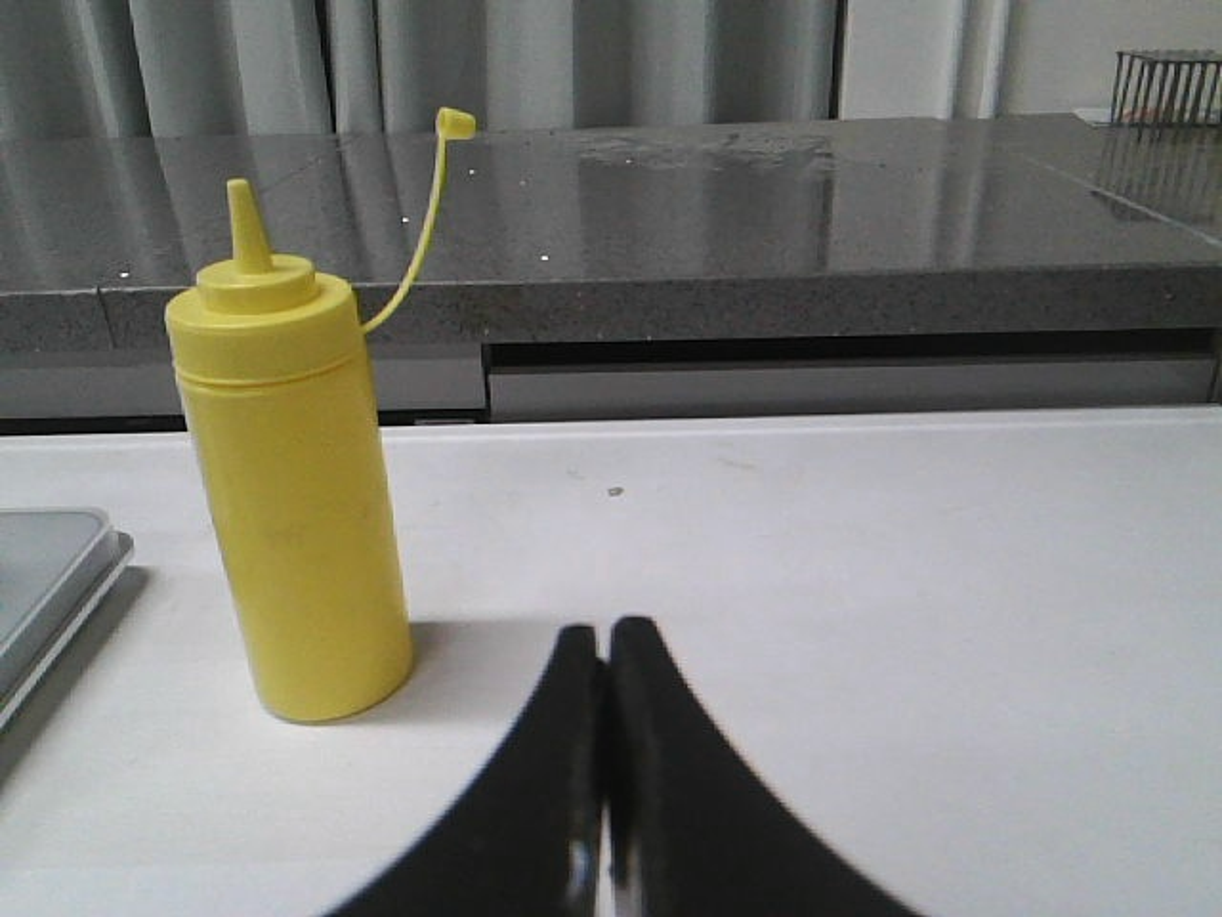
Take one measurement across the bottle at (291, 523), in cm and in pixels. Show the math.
Physical span ≈ 17.8 cm
Opposite edges: (274, 254), (304, 721)
Span in the image = √((304 − 274)² + (721 − 254)²) = 468 px
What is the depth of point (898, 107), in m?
1.111
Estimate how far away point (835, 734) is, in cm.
35.8
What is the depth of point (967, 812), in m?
0.324
